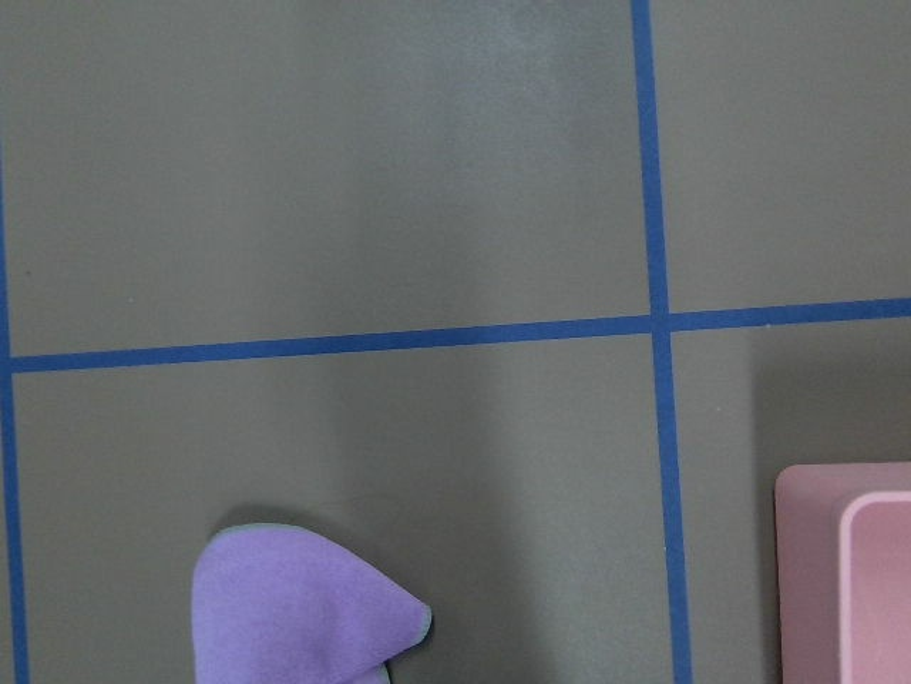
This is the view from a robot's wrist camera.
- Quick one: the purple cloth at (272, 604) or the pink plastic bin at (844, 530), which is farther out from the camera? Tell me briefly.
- I'd go with the purple cloth.
